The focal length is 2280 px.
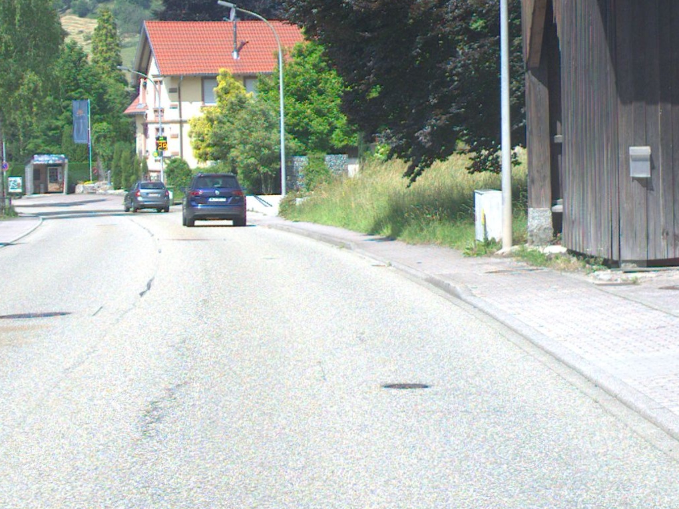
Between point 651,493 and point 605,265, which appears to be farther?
point 605,265

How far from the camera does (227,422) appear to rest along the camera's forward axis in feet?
44.5

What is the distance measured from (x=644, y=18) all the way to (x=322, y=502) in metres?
17.2

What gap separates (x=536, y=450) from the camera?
12296mm

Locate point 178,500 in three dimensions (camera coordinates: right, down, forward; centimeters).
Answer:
(-72, 110, 1027)

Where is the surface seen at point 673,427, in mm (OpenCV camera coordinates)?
(1958, 1009, 13428)

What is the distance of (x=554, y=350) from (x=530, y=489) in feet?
26.5

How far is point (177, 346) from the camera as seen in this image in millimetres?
19119

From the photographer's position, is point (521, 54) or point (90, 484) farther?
point (521, 54)

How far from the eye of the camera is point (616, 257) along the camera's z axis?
30.4 m

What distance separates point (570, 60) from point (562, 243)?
279 cm

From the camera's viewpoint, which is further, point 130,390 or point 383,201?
point 383,201

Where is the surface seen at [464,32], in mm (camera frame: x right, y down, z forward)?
(2218, -3914, 40378)

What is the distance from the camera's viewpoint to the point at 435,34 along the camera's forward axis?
41.0 m

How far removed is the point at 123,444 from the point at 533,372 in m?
5.15

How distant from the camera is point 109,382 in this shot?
15.8m

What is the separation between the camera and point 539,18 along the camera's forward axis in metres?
40.3

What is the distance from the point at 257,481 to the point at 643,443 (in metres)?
2.61

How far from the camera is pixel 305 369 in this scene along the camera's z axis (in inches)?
670

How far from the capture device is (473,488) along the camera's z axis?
10752 millimetres

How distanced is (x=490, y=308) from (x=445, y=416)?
34.7 ft

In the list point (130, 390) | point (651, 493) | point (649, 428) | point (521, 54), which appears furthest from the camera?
point (521, 54)

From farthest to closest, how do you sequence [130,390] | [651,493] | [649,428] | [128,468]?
1. [130,390]
2. [649,428]
3. [128,468]
4. [651,493]
